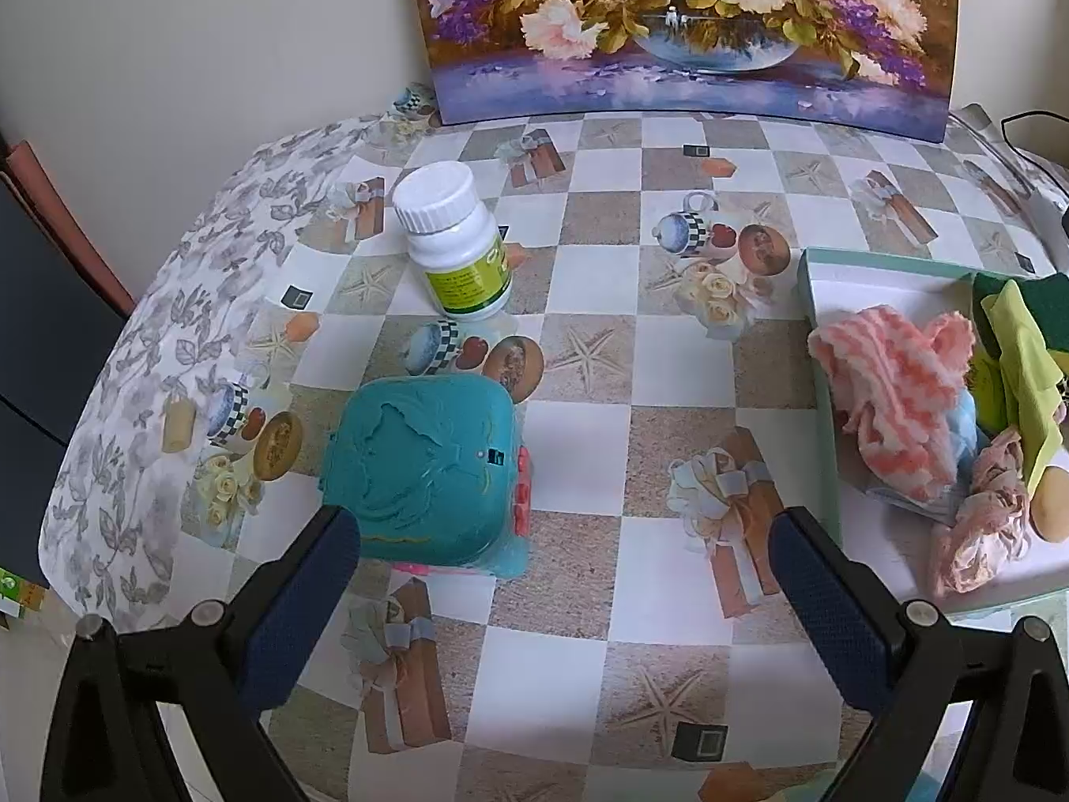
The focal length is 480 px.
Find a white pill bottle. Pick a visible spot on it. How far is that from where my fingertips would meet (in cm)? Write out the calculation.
Where the fingertips would meet: pixel (559, 498), depth ≈ 13.1 cm
White pill bottle: pixel (454, 240), depth ≈ 27.2 cm
Ahead = object depth - fingertip depth = 27.2 - 13.1 = 14.1 cm
Right of the fingertips ≈ -6.2 cm
Down from the fingertips ≈ -11.2 cm
Total distance = sqrt(ahead^2 + right^2 + down^2) = sqrt(14.1^2 + (-6.2)^2 + (-11.2)^2) = 19.0 cm
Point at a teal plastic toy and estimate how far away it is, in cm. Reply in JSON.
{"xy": [428, 461], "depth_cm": 18.3}
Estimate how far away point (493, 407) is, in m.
0.196
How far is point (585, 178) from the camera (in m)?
0.406
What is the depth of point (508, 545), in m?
0.196
